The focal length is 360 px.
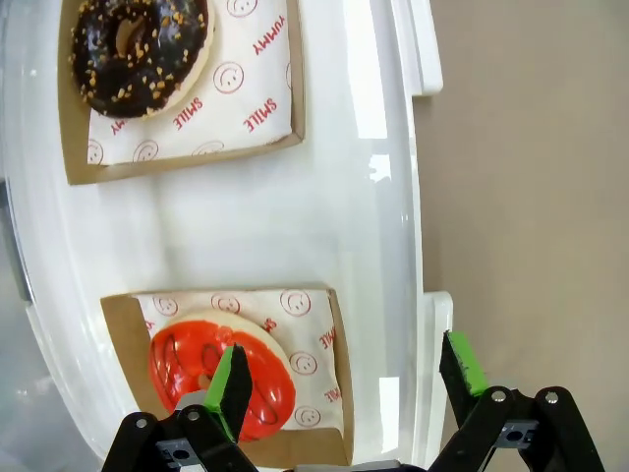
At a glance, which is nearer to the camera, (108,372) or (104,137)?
(104,137)

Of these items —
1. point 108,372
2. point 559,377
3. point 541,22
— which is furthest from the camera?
point 108,372

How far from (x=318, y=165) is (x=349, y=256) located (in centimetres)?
5.1

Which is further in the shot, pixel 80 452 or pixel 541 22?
pixel 80 452

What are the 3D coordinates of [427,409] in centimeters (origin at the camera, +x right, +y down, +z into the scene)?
(6.9, 10.3, 19.3)

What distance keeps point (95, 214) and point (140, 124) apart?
7.2cm

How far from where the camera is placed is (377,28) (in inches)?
6.25

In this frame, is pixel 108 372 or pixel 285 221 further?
pixel 108 372

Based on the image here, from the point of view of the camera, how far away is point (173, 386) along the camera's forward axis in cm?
19.0

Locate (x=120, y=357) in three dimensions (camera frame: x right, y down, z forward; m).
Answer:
(-0.123, 0.075, 0.196)

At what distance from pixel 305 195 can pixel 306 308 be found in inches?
2.52

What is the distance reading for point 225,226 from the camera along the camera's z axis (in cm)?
19.8

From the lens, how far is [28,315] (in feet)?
0.708

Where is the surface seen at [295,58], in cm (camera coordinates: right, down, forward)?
(-0.9, -8.9, 15.9)

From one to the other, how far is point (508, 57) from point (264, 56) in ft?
0.443

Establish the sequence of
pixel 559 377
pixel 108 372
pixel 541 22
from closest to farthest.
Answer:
pixel 541 22 → pixel 559 377 → pixel 108 372

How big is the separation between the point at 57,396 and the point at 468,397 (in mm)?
322

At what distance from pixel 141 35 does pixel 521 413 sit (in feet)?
0.748

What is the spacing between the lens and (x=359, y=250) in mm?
192

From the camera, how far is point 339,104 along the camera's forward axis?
0.174 metres

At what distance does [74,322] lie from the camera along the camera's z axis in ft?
0.747

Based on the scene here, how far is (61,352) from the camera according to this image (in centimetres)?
23.0

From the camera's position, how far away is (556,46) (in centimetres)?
15.3
